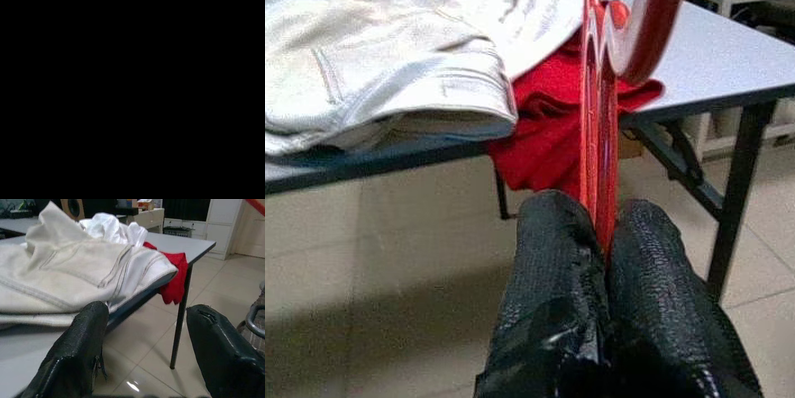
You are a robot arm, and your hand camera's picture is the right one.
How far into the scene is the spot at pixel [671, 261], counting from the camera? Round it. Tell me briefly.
Close to 7 cm.
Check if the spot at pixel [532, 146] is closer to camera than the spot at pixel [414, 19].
yes
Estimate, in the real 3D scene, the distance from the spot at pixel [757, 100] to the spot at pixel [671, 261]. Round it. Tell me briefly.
approx 44 cm
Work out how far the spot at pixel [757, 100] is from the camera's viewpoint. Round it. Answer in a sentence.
It's 44 cm away.
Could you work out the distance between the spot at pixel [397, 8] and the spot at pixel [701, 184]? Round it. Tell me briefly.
About 48 cm, straight-line.
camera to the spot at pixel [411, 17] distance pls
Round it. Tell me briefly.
Approximately 48 cm.
